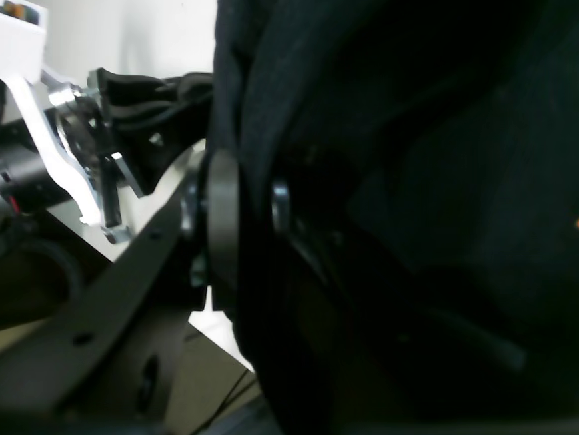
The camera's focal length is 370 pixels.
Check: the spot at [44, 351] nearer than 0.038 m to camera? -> No.
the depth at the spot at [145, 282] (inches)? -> 2.7
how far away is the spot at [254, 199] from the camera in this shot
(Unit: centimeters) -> 10.1
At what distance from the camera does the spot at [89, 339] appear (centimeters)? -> 5.6
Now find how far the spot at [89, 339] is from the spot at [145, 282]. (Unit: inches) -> 0.6
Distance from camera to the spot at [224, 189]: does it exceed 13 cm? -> No.
